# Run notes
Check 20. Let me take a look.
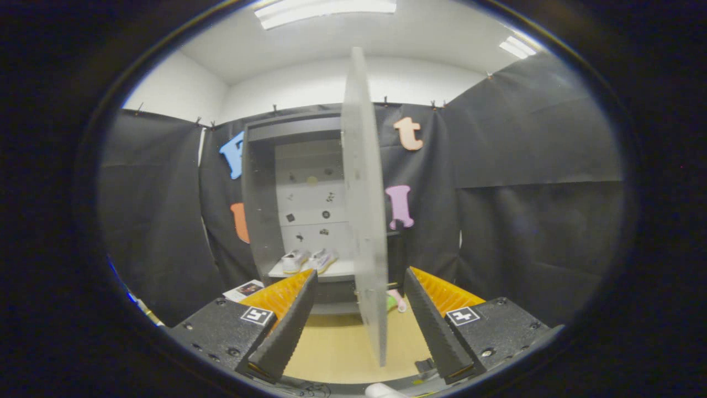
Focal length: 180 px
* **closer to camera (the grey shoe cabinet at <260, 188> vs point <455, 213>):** the grey shoe cabinet at <260, 188>
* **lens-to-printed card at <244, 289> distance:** 695 millimetres
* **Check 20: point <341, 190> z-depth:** 845 millimetres
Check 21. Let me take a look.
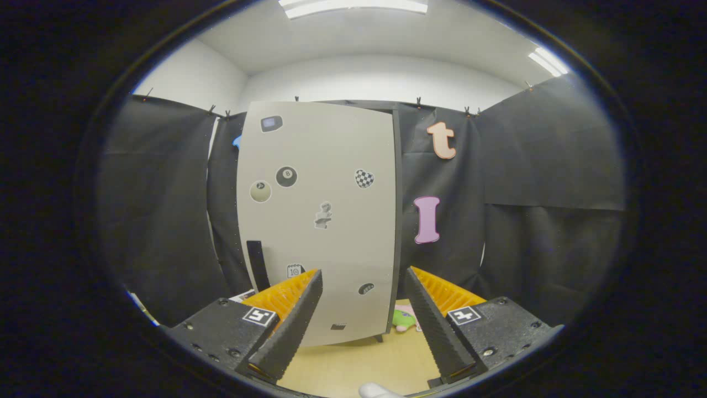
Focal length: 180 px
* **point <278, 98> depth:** 1014 millimetres
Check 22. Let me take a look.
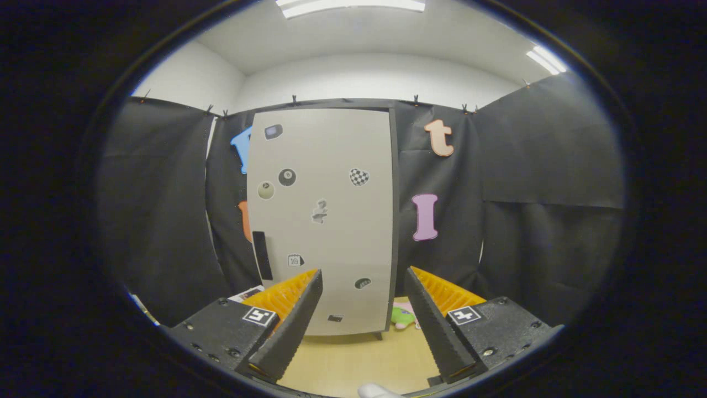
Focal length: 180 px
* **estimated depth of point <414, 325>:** 590 millimetres
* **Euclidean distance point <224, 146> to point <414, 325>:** 1621 millimetres
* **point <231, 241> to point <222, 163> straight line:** 582 millimetres
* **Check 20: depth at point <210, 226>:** 926 millimetres
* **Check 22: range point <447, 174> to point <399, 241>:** 522 millimetres
